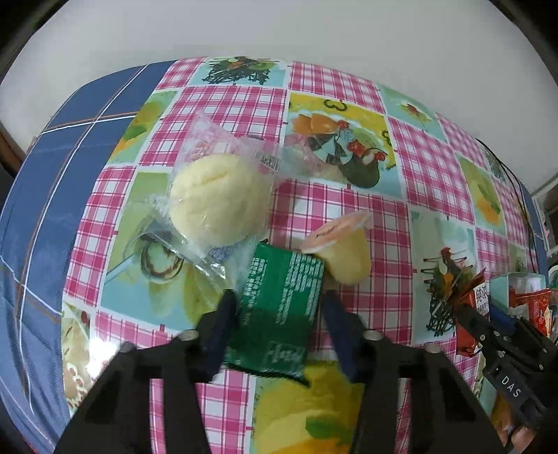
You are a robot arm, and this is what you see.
camera-to-spot at <449, 265> distance - 160mm.
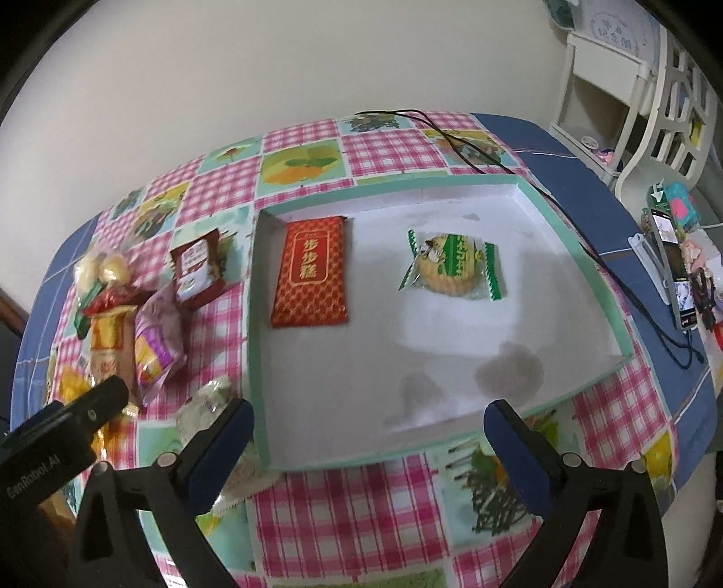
camera-to-spot at <321, 113> distance - 396mm.
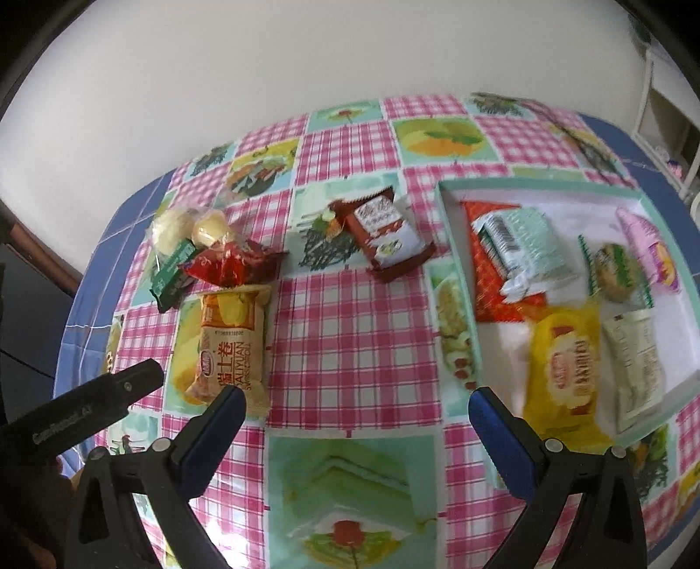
camera-to-spot at <241, 173> distance - 325mm.
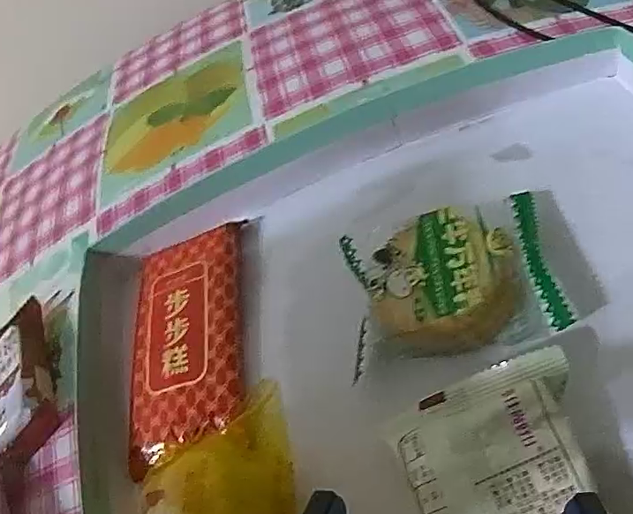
camera-to-spot at <252, 496> distance - 153mm.
